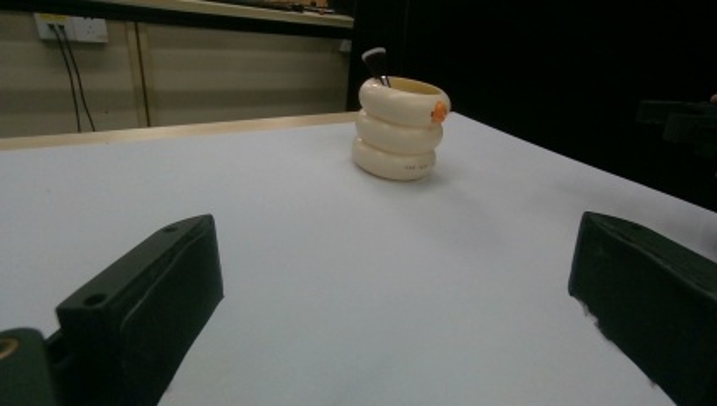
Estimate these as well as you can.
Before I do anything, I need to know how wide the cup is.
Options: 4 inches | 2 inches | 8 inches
4 inches
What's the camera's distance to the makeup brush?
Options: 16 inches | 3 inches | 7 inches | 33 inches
16 inches
